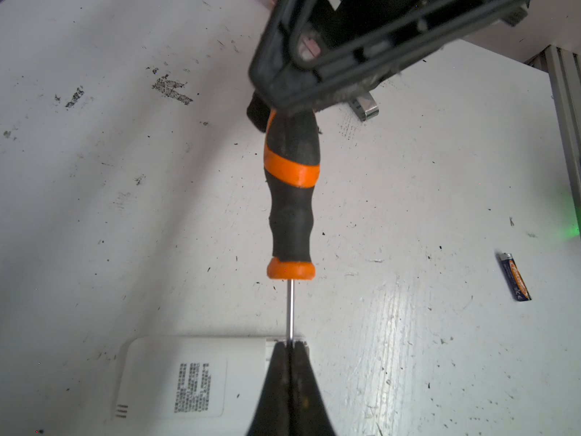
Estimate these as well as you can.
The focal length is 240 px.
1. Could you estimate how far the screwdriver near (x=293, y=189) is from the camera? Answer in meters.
0.099 meters.
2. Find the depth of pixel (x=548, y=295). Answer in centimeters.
24.8 centimeters.
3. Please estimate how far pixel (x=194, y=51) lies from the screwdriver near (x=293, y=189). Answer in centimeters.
28.3 centimeters.
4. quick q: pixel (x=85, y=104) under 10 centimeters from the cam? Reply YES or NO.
NO.
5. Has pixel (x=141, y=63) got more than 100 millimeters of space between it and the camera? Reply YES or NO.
YES.
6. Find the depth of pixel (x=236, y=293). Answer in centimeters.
20.2 centimeters.
